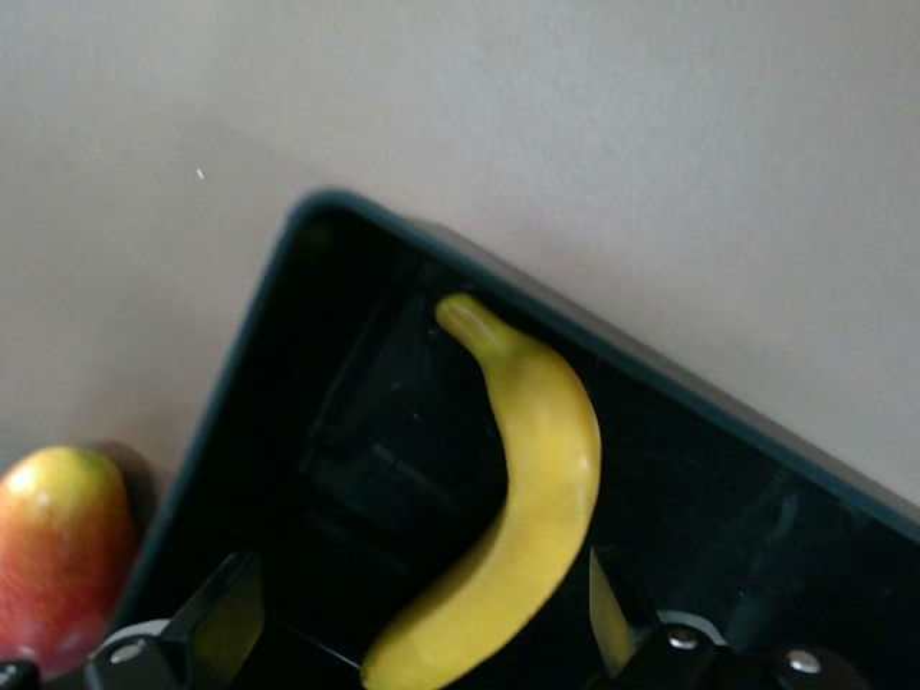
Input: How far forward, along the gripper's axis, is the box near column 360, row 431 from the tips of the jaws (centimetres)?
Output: 9.3 centimetres
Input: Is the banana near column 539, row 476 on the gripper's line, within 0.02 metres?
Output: no
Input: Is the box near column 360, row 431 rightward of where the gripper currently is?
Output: no
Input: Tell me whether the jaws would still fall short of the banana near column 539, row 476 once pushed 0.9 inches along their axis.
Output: yes
